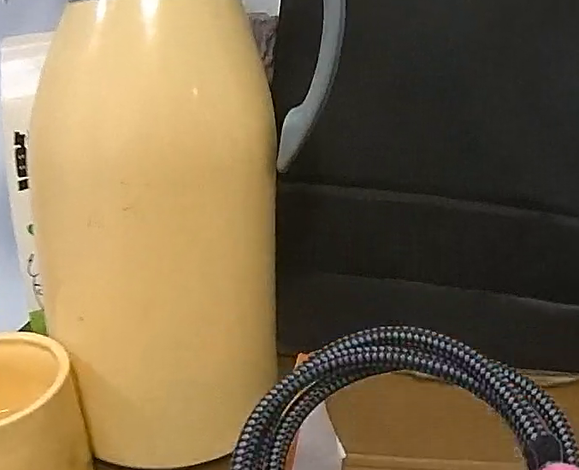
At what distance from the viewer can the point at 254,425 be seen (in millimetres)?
153

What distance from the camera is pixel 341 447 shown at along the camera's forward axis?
1.098 feet

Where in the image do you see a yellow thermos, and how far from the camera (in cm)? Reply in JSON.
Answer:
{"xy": [161, 200], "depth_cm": 29.8}

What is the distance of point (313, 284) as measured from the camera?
0.447m

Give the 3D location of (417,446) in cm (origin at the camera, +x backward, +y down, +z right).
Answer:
(-32.9, 11.5, 6.9)

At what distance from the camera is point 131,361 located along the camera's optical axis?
1.034 ft

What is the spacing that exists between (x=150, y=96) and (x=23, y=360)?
157mm

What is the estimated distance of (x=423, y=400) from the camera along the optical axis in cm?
31.9

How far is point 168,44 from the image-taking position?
289 mm

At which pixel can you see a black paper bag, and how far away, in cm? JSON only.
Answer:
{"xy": [469, 133], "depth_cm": 39.8}

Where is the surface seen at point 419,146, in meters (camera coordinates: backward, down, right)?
(-0.408, -0.059, 0.083)

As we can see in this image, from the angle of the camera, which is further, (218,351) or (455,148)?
(455,148)

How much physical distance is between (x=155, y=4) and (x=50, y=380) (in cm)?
19.6

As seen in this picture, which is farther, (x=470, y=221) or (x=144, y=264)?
(x=470, y=221)

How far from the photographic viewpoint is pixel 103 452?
334 mm

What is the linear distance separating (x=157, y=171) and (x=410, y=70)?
18.8cm

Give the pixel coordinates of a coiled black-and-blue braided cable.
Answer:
(392, 343)

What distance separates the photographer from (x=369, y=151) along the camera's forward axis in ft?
1.368

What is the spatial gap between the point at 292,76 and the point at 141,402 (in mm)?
226

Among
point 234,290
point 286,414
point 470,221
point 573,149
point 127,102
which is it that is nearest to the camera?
point 286,414
